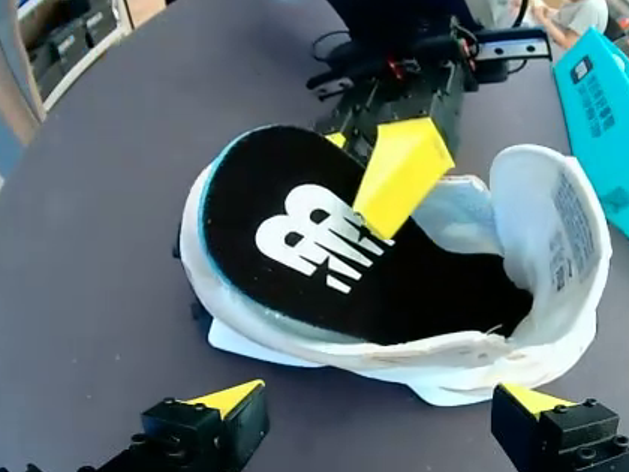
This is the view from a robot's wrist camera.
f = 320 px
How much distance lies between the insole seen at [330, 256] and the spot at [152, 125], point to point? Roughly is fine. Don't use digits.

ten inches

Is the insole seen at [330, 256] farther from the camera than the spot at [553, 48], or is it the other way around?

the spot at [553, 48]

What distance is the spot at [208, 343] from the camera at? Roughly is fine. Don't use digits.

eight inches

